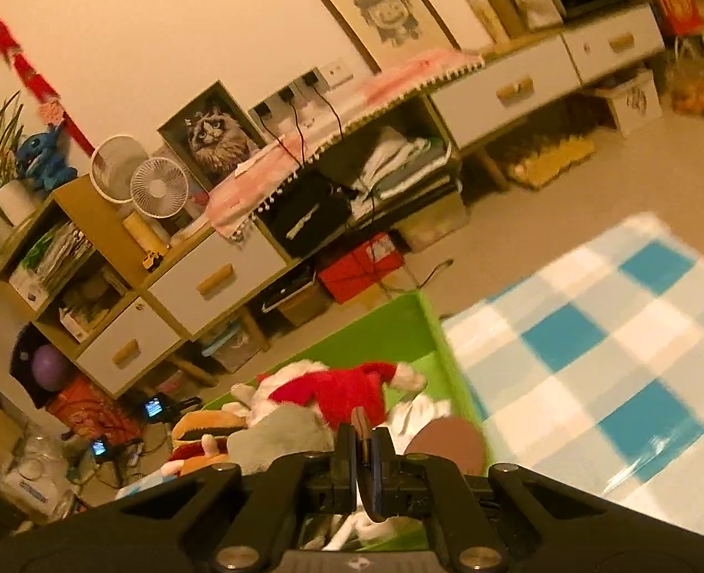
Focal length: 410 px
Operator: If I drew a straight line from the surface at (379, 4) to the surface at (57, 513), how long would it be?
Robot: approx. 2202 mm
Operator: Tell me the distance from the camera to the surface at (379, 4).
Robot: approx. 1063 mm
Operator: How far apart are the surface at (492, 288) and the surface at (661, 361) in real space, point to point?
Robot: approx. 662 mm
Operator: Find the distance between the surface at (13, 433) and the camera.
Robot: approx. 1370 mm
